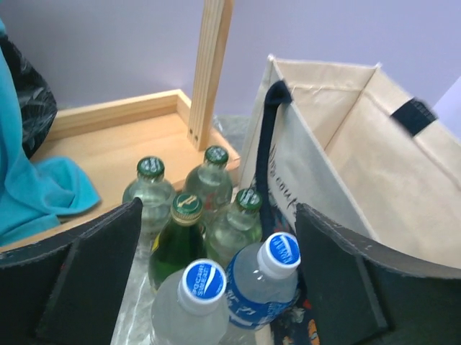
In the approach direction, what's the distance between the fingertips and the green beverage bottle near (234, 229)?
=> About 6.8 cm.
Please report the distance between the fingertips and the blue-capped bottle near (261, 272).
=> About 10.1 cm.
Which side of the fingers is the cloth near (47, 190) on, and how far over?
=> 24.1 cm to the left.
Sideways distance, fingertips to the green beverage bottle near (234, 229)?
=> 1.0 cm to the right.
How much farther forward along the gripper's axis is the cloth near (47, 190) than the fingertips?
=> About 13.8 cm.
